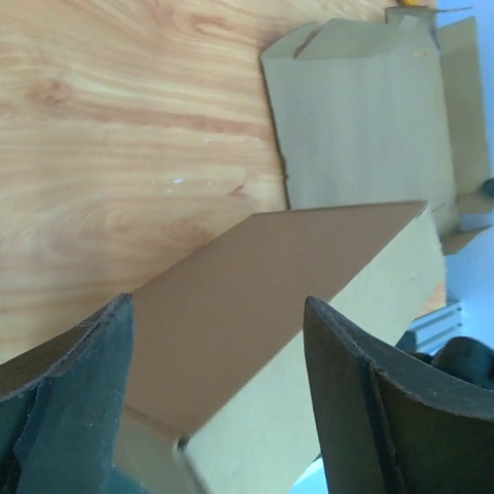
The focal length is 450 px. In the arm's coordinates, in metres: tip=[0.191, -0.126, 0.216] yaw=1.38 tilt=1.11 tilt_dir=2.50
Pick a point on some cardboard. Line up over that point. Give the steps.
Cardboard: pixel (218, 432)
Spot straight below the gripper: (18, 284)
Error right in the image ≈ 0.026 m
Error up in the image ≈ -0.057 m
Image right, in the arm's axes = (cos(yaw), sin(yaw)) = (cos(1.38), sin(1.38)) = (0.190, 0.982)
Image up, in the arm's axes = (-sin(yaw), cos(yaw)) = (-0.982, 0.190)
Move = error right × image right + error up × image up = 0.026 × (0.190, 0.982) + (-0.057) × (-0.982, 0.190) = (0.061, 0.015) m
New position = tip + move = (0.191, -0.126) + (0.061, 0.015) = (0.252, -0.111) m
Length of the move = √(0.061² + 0.015²) = 0.063 m
Lined up already (within 0.02 m)? 0.063 ≥ 0.02, so no
